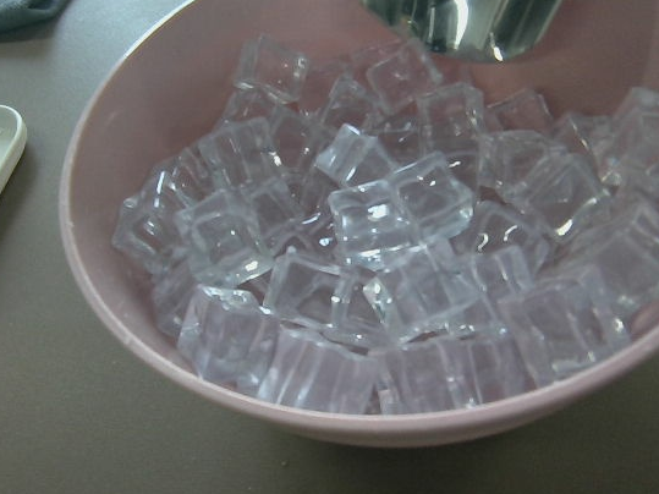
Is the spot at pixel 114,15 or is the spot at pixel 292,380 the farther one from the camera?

Of the pair the spot at pixel 114,15 and the spot at pixel 292,380, the one farther out is the spot at pixel 114,15.

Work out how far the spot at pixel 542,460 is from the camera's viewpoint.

Relative to the camera, the spot at pixel 542,460 sits at a depth of 196 millimetres.

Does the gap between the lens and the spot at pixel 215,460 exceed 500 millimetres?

no

